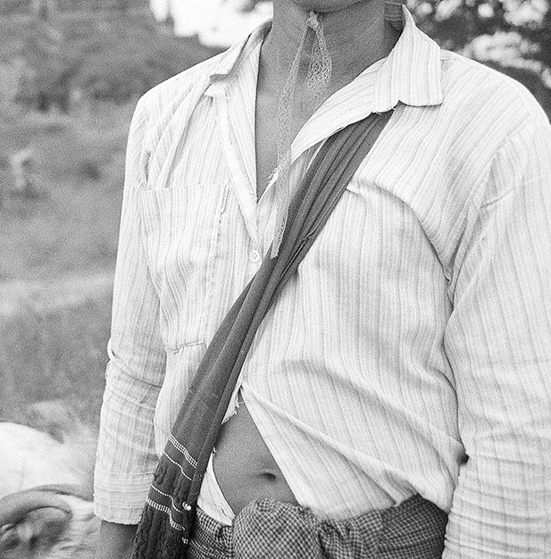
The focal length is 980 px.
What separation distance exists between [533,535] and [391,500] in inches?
7.4

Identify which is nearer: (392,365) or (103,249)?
(392,365)

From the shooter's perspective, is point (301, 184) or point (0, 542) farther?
point (0, 542)

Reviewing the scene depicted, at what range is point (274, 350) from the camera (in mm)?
1388

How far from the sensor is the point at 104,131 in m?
27.7

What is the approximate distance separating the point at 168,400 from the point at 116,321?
26 centimetres

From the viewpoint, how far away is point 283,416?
4.54 ft

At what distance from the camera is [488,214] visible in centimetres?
129

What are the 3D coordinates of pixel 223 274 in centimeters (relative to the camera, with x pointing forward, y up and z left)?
(144, 1, 8)

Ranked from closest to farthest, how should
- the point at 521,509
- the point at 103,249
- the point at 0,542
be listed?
the point at 521,509 → the point at 0,542 → the point at 103,249

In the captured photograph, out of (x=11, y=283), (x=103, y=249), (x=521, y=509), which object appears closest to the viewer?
(x=521, y=509)

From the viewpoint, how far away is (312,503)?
1.38m

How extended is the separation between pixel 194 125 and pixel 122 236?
244 millimetres

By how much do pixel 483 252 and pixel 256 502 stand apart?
0.45m

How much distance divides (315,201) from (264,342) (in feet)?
0.69

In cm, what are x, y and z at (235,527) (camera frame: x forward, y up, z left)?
(138, -34, 6)

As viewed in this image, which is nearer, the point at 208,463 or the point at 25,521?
the point at 208,463

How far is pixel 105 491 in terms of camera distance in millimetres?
1757

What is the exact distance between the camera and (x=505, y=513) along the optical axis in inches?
51.1

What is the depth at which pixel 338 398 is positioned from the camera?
1.36m

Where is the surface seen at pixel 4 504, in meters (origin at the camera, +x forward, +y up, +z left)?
(2.80, -0.64, 0.77)

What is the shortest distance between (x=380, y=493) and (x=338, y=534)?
9 cm

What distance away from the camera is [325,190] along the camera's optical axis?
1362 millimetres
